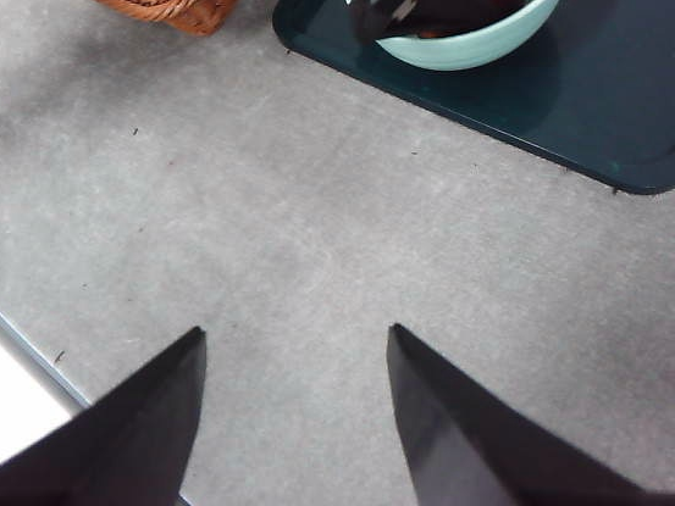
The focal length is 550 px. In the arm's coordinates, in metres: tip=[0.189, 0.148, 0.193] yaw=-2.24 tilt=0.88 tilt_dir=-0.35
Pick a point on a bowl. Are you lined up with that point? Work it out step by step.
Bowl: at (466, 43)
Where the gripper would land if it went straight down: (416, 418)
Gap right in the image ≈ 0.049 m
Gap up in the image ≈ 0.161 m
Image right, in the arm's axes = (cos(yaw), sin(yaw)) = (cos(-2.24), sin(-2.24)) = (-0.620, -0.784)
Image up, in the arm's axes = (-sin(yaw), cos(yaw)) = (0.784, -0.620)
Move = gap right × image right + gap up × image up = 0.049 × (-0.620, -0.784) + 0.161 × (0.784, -0.620) = (0.096, -0.138) m
New position = tip + move = (0.189, 0.148) + (0.096, -0.138) = (0.285, 0.010) m
Length of the move = √(0.096² + (-0.138)²) = 0.168 m
Lined up (within 0.02 m)? 0.168 ≥ 0.02, so no
